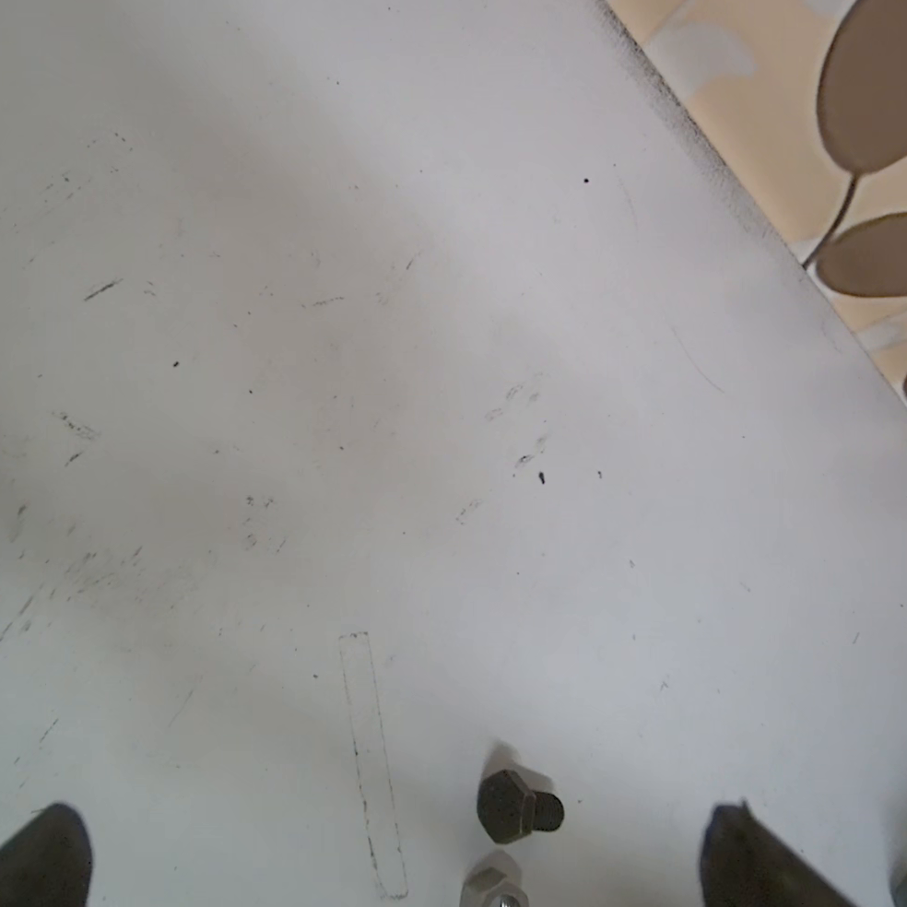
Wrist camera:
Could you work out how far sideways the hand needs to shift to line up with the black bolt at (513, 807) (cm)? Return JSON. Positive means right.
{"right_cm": 4.5}
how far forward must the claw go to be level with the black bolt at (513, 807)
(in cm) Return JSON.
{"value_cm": 9.6}
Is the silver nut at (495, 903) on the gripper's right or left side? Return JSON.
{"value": "right"}
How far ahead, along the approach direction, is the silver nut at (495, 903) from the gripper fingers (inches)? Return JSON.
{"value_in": 3.2}
